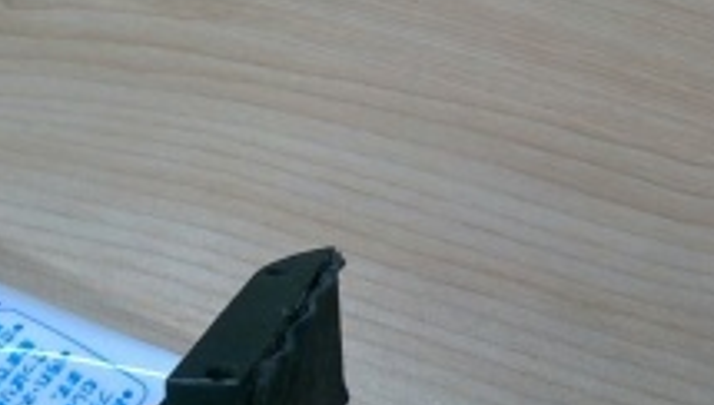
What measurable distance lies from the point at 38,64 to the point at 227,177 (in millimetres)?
77

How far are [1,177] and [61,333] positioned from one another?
0.234 feet

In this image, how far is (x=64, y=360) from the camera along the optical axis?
0.142m

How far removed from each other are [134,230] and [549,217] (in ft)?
0.324

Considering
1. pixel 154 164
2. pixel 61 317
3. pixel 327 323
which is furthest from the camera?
pixel 154 164

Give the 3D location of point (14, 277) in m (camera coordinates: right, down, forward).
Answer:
(-0.077, 0.018, 0.179)

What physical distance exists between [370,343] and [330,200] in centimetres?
4.1

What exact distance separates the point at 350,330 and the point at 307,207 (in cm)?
3.7

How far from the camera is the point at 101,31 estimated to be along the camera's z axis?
23.4 cm

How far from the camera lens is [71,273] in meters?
0.178

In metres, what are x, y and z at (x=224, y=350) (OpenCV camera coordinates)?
(-0.013, 0.015, 0.075)

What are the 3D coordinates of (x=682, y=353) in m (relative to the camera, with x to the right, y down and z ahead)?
(0.068, 0.031, 0.140)

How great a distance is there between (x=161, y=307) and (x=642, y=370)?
10.5cm

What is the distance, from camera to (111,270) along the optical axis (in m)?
0.177

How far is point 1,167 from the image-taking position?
20.3 centimetres

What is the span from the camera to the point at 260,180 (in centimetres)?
18.7

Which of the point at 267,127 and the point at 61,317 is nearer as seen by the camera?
the point at 61,317

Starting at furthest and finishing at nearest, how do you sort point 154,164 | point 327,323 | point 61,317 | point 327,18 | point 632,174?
point 327,18, point 154,164, point 632,174, point 61,317, point 327,323

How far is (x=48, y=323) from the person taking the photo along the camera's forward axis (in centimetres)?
14.7

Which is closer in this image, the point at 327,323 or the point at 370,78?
the point at 327,323

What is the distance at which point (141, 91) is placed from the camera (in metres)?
0.215

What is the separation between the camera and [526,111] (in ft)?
0.622

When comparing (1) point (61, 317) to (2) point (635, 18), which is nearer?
(1) point (61, 317)
